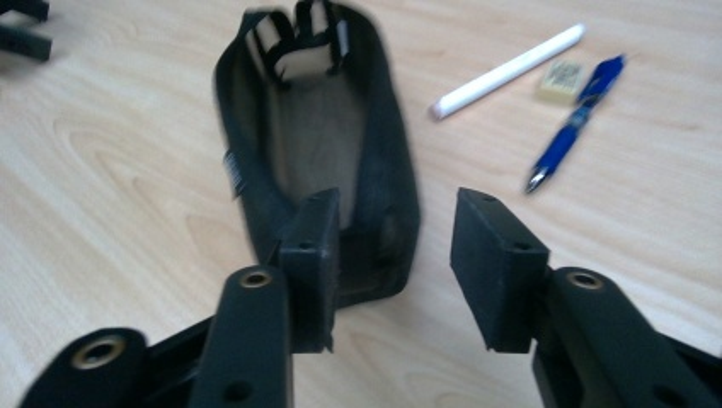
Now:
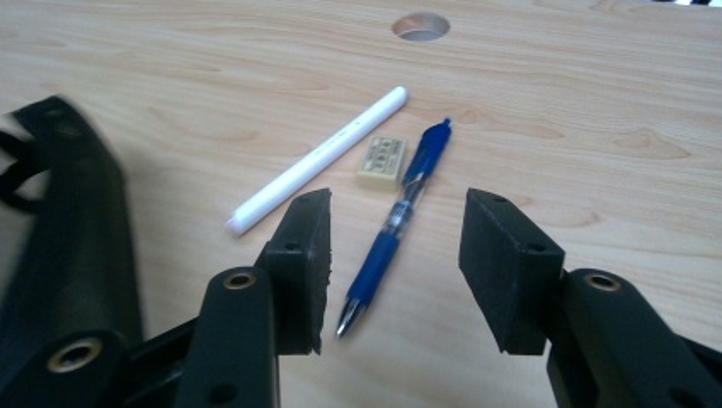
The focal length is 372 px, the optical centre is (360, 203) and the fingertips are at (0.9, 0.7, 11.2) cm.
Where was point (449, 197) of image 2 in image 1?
[619, 115]
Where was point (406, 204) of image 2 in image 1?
[583, 113]
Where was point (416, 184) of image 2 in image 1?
[592, 100]
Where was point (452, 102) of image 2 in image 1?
[621, 46]
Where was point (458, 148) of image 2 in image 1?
[627, 82]
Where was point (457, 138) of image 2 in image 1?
[626, 74]
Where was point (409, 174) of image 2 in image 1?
[586, 92]
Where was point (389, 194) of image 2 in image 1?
[565, 106]
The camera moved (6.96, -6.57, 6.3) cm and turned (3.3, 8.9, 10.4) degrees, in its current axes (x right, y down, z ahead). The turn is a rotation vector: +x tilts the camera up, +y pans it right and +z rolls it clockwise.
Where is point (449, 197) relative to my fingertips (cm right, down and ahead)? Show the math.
In image 1: (619, 115)
Lens distortion: small
Without the rotation = (619, 115) rotated by (-3.3, -8.9, -10.4) degrees = (523, 108)
Parallax in y = 108 − 197 = -89 px
Pixels from centre = 108 − 203 = -95 px
Depth = (focal length × move down − pixels from centre × move ahead) ÷ parallax = (372 × (-6.57) − (-95) × 6.3) ÷ (-89) = (-2444.04 − (-598.5)) ÷ (-89) = -1845.54 ÷ (-89) = 20.7 cm
Right of the camera = (x − centre x) × depth ÷ focal length = (449 − 360) × 20.7 ÷ 372 = 5.0 cm
Down from the camera = (y − centre y) × depth ÷ focal length = (197 − 203) × 20.7 ÷ 372 = -0.3 cm
Offset = (right, down, depth) − fingertips = (5.0, -0.3, 20.7) − (0.9, 0.7, 11.2) = (4.1, -1.0, 9.5) cm
Between the fingers? no
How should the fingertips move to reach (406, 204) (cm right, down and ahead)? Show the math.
In image 1: (583, 113)
Lens distortion: small
Without the rotation = (583, 113) rotated by (-3.3, -8.9, -10.4) degrees = (493, 110)
Parallax in y = 110 − 204 = -94 px
Pixels from centre = 110 − 203 = -93 px
Depth = (focal length × move down − pixels from centre × move ahead) ÷ parallax = (372 × (-6.57) − (-93) × 6.3) ÷ (-94) = (-2444.04 − (-585.9)) ÷ (-94) = -1858.14 ÷ (-94) = 19.8 cm
Right of the camera = (x − centre x) × depth ÷ focal length = (406 − 360) × 19.8 ÷ 372 = 2.4 cm
Down from the camera = (y − centre y) × depth ÷ focal length = (204 − 203) × 19.8 ÷ 372 = 0.1 cm
Offset = (right, down, depth) − fingertips = (2.4, 0.1, 19.8) − (0.9, 0.7, 11.2) = (1.5, -0.6, 8.6) cm
Between the fingers? no
